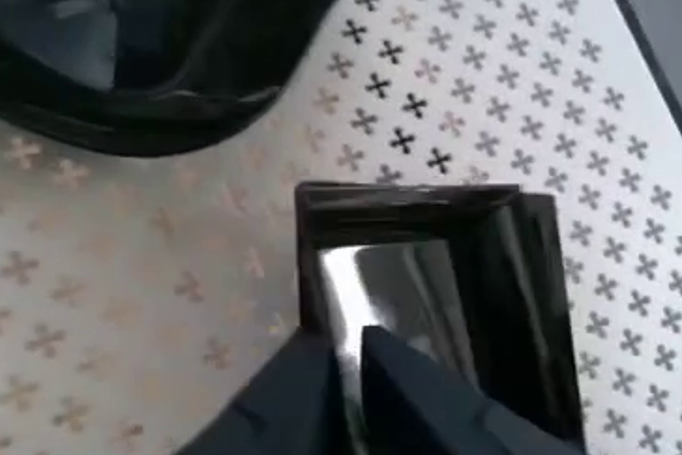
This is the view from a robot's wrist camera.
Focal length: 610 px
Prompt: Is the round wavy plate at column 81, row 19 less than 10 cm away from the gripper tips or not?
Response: Yes.

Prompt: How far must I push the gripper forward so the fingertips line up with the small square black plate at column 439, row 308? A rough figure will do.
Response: Still 2 cm.

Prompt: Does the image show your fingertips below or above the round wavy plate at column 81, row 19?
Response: In the image, the fingertips are below the round wavy plate at column 81, row 19.

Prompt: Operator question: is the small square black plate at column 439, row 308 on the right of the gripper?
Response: Yes.

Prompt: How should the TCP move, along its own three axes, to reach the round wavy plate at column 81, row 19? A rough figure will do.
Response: It's 5 cm left, 6 cm up and 3 cm forward.

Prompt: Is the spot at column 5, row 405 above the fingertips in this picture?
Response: No.

